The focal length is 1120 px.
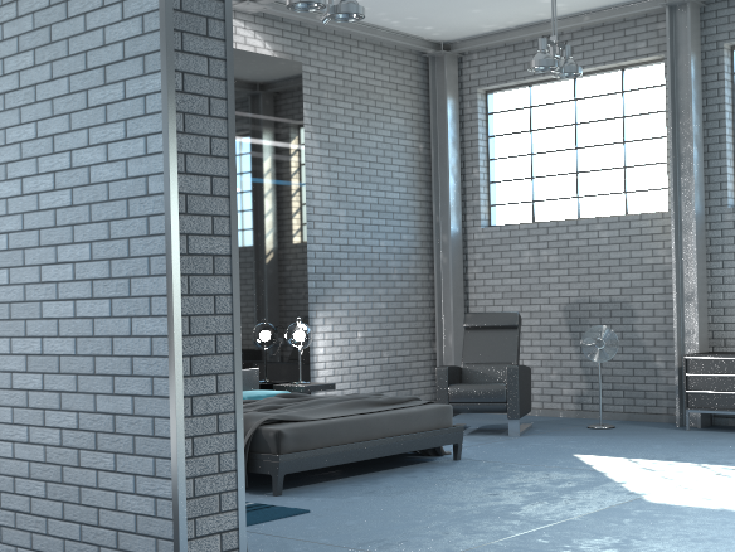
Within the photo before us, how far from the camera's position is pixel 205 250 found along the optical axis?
404cm

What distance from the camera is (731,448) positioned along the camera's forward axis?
28.3 ft

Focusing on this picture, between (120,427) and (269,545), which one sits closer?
(120,427)

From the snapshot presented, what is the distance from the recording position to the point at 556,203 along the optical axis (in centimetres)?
1163

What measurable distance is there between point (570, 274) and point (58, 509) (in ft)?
25.2

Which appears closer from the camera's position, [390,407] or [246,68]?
[390,407]

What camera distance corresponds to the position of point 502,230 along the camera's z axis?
1185 centimetres

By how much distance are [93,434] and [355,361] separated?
7.04 meters

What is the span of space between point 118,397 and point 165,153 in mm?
924

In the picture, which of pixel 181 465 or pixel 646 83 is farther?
pixel 646 83

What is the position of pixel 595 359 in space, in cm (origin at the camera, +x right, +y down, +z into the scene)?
(210, 77, 1020)

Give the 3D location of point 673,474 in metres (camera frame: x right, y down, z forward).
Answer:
(2.05, 1.33, 7.39)

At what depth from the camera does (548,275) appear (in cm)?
1147

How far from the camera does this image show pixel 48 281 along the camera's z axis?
445 centimetres

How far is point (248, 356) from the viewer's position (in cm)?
997

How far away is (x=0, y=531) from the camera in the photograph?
15.4ft

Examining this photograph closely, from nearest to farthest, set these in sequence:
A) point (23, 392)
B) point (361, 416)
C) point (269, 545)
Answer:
point (23, 392) < point (269, 545) < point (361, 416)

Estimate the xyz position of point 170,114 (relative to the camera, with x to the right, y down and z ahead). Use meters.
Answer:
(-0.69, -0.56, 3.94)

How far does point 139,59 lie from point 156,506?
1599 millimetres

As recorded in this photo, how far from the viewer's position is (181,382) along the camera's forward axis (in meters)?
3.93

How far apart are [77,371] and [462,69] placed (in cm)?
860

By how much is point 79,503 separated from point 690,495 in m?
3.80

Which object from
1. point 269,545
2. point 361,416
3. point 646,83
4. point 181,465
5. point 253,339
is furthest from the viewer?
point 646,83
